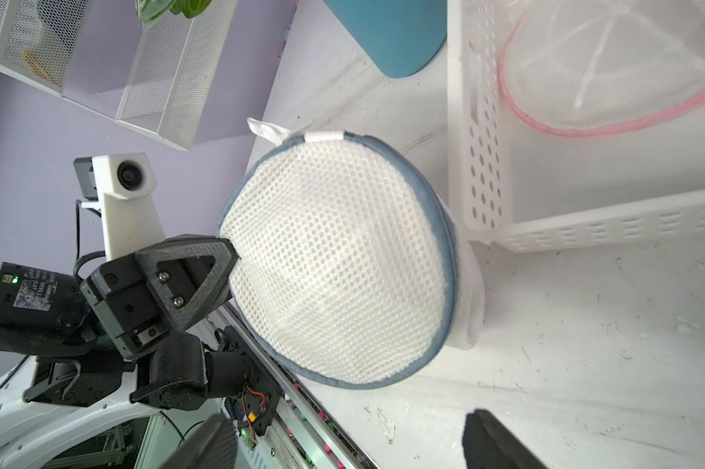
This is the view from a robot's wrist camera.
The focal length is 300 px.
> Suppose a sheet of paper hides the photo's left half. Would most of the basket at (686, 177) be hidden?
No.
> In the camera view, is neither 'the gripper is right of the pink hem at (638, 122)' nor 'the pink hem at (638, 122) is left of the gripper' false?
No.
